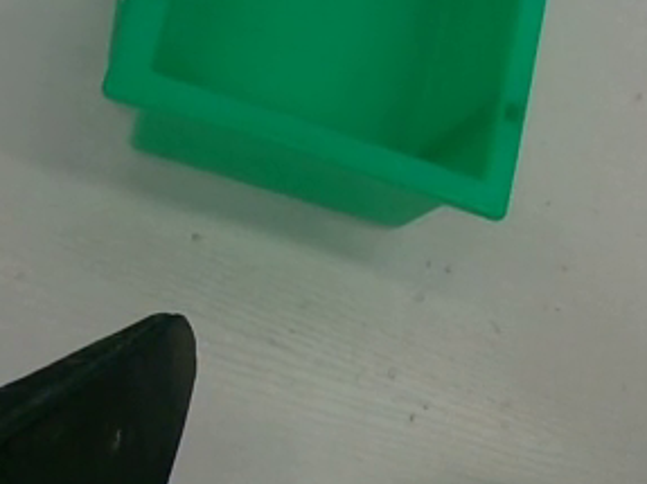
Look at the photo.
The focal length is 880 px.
> Need the closer of pixel 636,383 and pixel 497,199 to the camera.
Pixel 497,199
> Need the closer of pixel 86,7 and pixel 346,158 to the camera.
Pixel 346,158
> Need the closer of pixel 506,160 and pixel 454,66 to the camera.
Pixel 506,160
> Tell me how far it is between pixel 235,280 and pixel 454,66. [inches] Round it. Don't use digits.
Five inches
